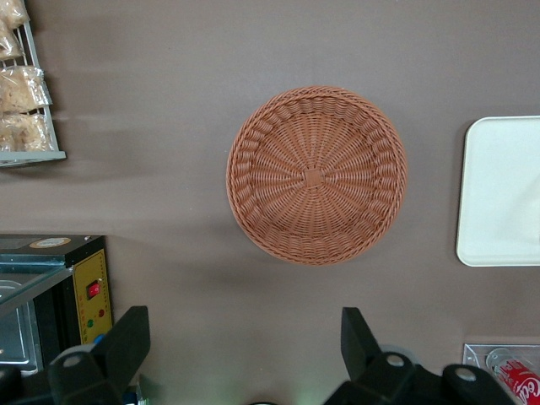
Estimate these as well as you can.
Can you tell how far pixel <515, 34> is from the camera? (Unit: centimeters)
Approx. 52.9 cm.
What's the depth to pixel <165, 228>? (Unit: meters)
Approx. 0.615 m.
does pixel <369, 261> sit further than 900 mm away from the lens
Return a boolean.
False
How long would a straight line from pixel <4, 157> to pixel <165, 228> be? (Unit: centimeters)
Approx. 26.2 cm.
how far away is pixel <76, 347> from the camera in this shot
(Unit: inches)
Approx. 20.5 in.
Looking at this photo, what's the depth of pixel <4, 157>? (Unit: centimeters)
Approx. 47.9 cm.
